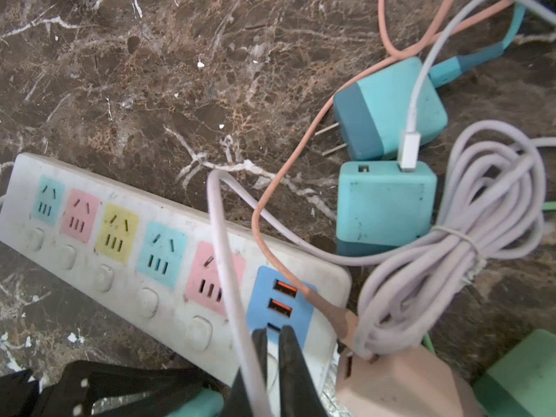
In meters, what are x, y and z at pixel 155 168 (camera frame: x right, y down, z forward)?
(-0.104, -0.032, 0.195)

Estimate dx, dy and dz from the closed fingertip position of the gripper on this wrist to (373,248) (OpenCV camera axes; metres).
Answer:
(0.051, -0.031, 0.024)

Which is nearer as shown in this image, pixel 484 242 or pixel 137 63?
pixel 484 242

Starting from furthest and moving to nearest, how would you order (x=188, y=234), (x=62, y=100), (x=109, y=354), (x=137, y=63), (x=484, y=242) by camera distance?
(x=62, y=100) > (x=137, y=63) > (x=109, y=354) > (x=188, y=234) > (x=484, y=242)

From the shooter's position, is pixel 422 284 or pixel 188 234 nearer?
pixel 422 284

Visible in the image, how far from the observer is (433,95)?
0.116 metres

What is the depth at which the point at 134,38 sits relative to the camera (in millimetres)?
217

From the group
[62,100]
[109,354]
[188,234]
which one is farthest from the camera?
[62,100]

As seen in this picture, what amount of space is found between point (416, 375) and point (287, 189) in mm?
110

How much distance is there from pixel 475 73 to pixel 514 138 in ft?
0.139

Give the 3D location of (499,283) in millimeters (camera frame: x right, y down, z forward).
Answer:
(113, 36, 123)

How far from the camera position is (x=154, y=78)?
20.5 cm

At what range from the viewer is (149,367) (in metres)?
0.180

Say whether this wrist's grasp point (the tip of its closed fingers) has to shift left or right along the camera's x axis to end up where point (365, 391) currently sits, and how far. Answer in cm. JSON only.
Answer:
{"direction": "right", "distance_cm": 4.1}

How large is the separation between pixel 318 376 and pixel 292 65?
0.594 feet

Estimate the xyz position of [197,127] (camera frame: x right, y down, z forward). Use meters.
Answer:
(-0.065, -0.062, 0.187)

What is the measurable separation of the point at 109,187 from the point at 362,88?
0.591ft

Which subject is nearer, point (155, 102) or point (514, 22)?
point (514, 22)

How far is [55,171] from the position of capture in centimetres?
18.8

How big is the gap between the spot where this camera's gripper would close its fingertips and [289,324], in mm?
30

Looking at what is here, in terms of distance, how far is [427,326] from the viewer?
3.60 inches

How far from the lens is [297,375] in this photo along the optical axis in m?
0.068

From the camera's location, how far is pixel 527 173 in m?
0.104

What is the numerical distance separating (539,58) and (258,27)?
17.2 centimetres

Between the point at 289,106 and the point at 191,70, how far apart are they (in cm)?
9.5

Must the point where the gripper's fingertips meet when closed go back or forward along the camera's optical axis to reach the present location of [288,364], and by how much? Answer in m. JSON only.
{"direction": "back", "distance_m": 0.023}

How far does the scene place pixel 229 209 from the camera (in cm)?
17.1
